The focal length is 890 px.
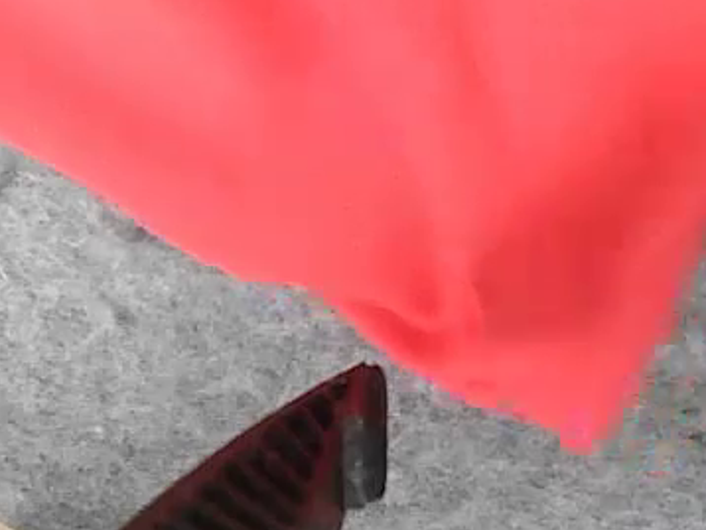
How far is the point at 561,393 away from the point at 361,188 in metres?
0.063

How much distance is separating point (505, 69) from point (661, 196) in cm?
3.7

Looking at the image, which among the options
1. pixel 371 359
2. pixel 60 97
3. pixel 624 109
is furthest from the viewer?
pixel 371 359

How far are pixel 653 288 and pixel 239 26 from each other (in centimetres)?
9.0

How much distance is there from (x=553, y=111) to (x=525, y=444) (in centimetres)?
8.5

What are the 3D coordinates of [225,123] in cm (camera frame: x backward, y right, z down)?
(-15.9, -2.2, -2.5)

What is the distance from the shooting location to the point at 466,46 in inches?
5.60

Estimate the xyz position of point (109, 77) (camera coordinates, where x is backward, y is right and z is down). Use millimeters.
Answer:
(-161, -42, -33)

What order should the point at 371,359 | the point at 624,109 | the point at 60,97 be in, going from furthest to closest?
the point at 371,359 > the point at 60,97 > the point at 624,109

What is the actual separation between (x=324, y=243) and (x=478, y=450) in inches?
2.53

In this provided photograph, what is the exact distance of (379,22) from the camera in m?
0.144

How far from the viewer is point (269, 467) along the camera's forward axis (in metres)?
0.108

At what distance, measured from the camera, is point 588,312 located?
164 millimetres

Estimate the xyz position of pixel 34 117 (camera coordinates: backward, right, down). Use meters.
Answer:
(-0.177, -0.060, -0.028)

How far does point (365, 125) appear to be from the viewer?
154mm

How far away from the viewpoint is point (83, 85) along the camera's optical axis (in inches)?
6.51

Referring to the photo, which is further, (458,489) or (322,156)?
(458,489)

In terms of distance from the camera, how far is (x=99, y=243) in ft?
0.632

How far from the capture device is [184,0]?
149 mm

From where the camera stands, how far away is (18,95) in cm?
17.5

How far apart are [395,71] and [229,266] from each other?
0.197ft

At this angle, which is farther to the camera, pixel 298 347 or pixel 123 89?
pixel 298 347

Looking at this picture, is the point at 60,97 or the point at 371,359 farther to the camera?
the point at 371,359
